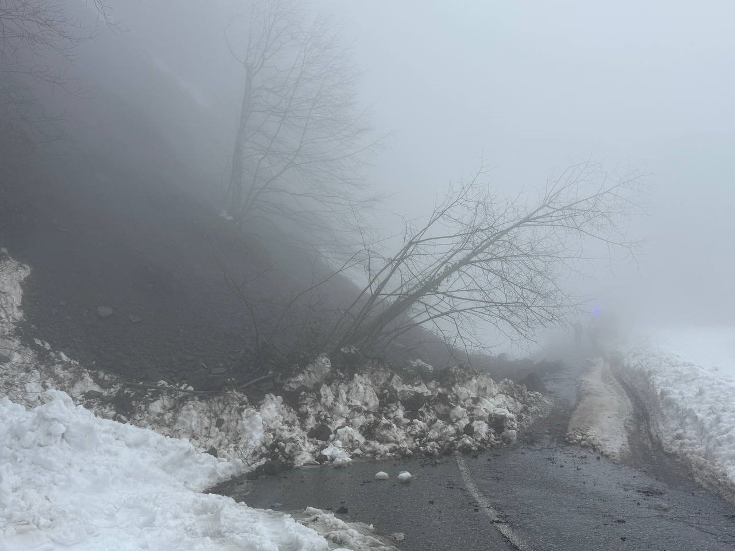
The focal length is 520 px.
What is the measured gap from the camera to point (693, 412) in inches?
317

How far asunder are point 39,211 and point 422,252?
8080 mm

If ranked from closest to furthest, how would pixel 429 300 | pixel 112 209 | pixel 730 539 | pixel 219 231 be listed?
pixel 730 539 → pixel 429 300 → pixel 112 209 → pixel 219 231

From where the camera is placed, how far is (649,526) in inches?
199

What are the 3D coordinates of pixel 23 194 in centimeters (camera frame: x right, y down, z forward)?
(-731, -173, 1096)

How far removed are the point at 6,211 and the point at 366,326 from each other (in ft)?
24.0

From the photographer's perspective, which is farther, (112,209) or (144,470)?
(112,209)

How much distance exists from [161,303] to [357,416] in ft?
16.1

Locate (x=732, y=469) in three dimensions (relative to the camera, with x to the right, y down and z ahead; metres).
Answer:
(4.24, 2.26, 6.00)

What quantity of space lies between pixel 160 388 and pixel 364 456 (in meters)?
3.21

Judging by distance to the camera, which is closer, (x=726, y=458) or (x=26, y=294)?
(x=726, y=458)

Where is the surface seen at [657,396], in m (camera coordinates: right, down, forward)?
(5.77, 2.41, 10.27)

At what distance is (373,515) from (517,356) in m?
30.1

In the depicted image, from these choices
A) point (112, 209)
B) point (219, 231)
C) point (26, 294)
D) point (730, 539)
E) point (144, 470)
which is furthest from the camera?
point (219, 231)

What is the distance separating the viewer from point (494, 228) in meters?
10.0

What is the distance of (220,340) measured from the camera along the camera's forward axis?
9945 millimetres

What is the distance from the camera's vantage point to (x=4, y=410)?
541 cm

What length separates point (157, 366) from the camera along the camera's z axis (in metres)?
8.45

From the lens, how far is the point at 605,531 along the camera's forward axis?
4.93m

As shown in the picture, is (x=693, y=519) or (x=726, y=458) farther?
(x=726, y=458)

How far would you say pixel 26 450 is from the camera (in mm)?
4945

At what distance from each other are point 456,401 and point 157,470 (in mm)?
5112

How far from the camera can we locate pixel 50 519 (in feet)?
13.7
